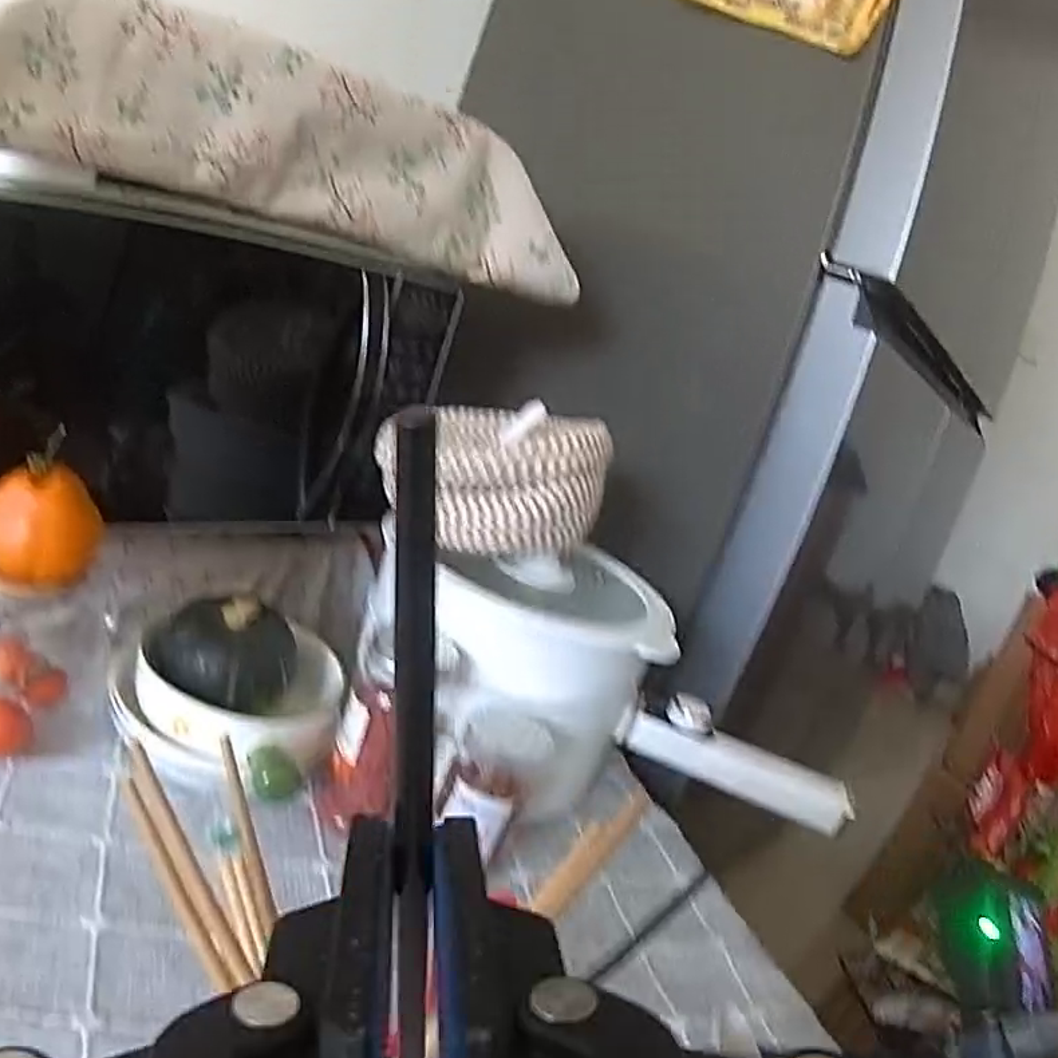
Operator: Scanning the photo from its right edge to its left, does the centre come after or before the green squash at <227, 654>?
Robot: before
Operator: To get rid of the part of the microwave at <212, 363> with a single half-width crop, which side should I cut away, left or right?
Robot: left
